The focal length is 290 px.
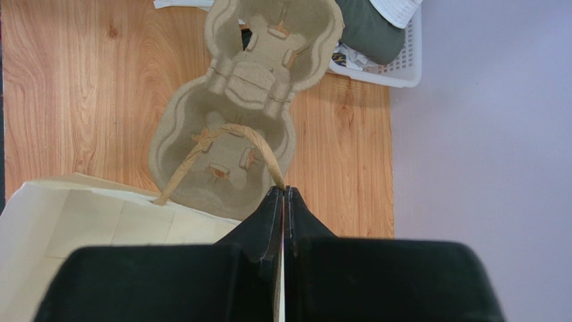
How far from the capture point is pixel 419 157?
64.5cm

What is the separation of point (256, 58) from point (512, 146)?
0.49 m

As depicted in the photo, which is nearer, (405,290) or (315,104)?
(405,290)

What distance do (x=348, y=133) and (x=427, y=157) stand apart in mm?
180

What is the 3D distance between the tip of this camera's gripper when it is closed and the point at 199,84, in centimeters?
12.1

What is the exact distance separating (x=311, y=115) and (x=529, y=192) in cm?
39.6

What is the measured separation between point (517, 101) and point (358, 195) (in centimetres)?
33.3

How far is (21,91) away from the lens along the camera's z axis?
354 mm

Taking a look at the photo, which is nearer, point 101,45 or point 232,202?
point 232,202

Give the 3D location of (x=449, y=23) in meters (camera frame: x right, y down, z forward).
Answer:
(0.340, -0.277, 0.584)

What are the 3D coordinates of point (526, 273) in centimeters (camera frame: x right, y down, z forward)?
(40.7, 19.2, 48.0)

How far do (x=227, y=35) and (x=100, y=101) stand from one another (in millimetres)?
261

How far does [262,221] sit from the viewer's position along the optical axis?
97 millimetres

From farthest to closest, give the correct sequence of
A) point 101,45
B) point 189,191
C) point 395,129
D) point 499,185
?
point 395,129, point 499,185, point 101,45, point 189,191

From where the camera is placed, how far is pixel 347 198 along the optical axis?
62.9 cm

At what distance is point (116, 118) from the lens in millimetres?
406

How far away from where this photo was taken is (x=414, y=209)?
0.66 meters

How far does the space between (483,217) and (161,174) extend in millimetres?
573

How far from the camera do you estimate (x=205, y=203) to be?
0.22 meters

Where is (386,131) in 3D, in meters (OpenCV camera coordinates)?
(0.251, -0.068, 0.700)

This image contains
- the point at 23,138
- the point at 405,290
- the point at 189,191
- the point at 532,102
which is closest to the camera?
the point at 405,290

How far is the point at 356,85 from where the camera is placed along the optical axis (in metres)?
0.65

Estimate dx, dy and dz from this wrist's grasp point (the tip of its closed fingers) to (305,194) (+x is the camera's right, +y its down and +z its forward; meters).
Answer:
(0.045, 0.053, 0.422)

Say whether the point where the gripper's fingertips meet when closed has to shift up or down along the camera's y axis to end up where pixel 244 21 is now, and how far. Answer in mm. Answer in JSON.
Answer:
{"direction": "up", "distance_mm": 143}

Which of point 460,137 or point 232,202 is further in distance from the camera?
point 460,137

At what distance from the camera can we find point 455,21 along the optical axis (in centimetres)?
57.4

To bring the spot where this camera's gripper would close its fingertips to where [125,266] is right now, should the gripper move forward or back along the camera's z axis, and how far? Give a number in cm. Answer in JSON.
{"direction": "back", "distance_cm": 11.7}
